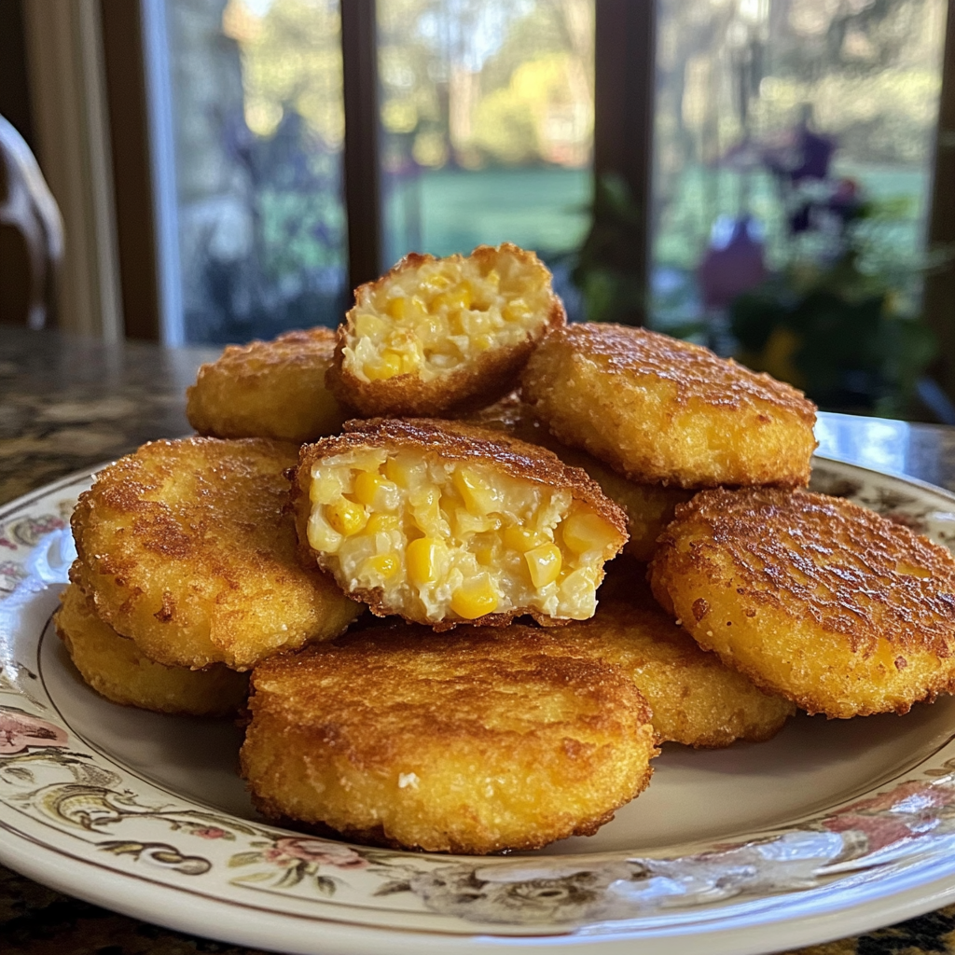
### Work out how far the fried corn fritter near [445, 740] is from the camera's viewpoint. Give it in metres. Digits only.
0.292

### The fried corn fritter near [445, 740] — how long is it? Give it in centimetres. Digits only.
7.4

